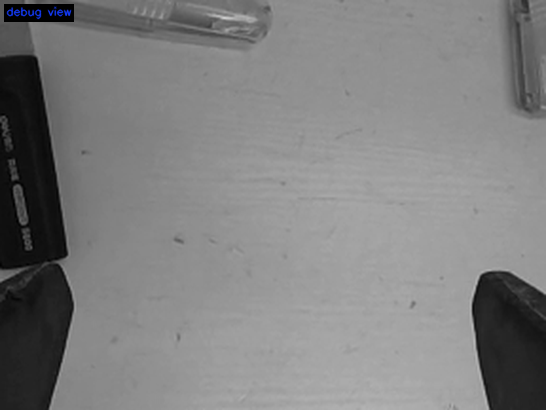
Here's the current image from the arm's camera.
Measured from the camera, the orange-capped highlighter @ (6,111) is 10.2 inches away.
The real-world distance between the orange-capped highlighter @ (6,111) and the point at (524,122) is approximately 7.9 inches.
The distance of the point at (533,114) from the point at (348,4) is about 3.5 inches.
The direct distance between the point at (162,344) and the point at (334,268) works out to 2.8 inches.
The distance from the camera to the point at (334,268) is 11.4 inches.
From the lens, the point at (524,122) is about 12.0 inches away.
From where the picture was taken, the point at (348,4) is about 11.7 inches away.
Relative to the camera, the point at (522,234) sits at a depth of 11.9 inches.
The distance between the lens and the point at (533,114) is 12.0 inches.
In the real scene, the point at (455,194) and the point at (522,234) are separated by 1.3 inches, point to point.
